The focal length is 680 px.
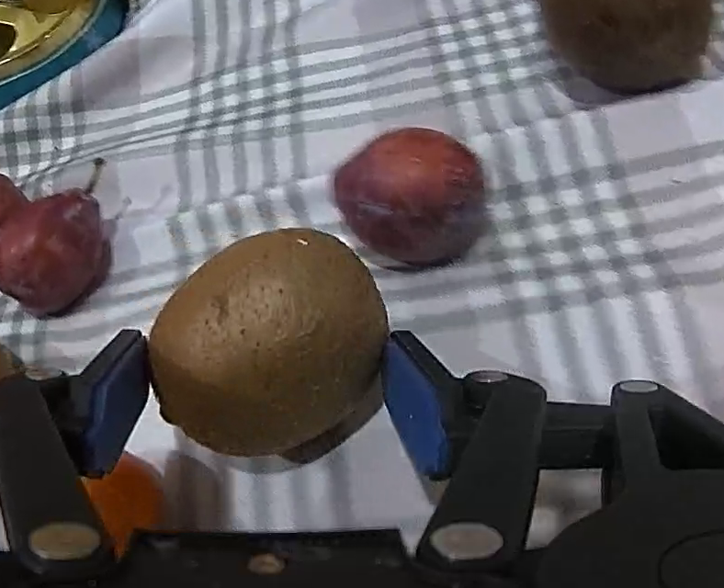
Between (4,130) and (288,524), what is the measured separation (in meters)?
0.21

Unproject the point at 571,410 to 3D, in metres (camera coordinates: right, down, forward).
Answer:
(0.031, 0.018, 0.098)

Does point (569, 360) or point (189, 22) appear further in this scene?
point (189, 22)

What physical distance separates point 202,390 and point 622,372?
0.11 metres

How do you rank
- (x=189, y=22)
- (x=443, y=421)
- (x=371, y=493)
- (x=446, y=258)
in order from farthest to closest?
(x=189, y=22) > (x=446, y=258) > (x=371, y=493) > (x=443, y=421)

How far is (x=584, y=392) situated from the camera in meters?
0.17

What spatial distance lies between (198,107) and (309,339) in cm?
16.8

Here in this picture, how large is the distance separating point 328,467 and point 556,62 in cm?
15.7

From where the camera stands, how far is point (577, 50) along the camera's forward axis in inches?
7.94

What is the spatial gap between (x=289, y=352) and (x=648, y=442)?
0.229 feet

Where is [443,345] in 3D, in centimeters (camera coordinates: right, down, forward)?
(2.2, 1.5, 19.0)

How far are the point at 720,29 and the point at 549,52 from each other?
0.227 ft

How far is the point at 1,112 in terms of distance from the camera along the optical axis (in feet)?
0.88

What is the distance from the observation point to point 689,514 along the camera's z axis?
2.50 inches

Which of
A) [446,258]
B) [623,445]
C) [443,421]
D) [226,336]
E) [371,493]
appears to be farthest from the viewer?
[446,258]

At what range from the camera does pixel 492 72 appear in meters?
0.24

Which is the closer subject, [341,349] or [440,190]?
[341,349]

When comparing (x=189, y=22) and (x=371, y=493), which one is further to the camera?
(x=189, y=22)

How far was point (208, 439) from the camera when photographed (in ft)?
0.45

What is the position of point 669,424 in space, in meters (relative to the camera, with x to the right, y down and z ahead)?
(0.042, 0.019, 0.087)

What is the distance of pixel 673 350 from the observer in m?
0.17

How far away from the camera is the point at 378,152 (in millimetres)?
187

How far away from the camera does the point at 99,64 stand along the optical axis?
0.27 meters
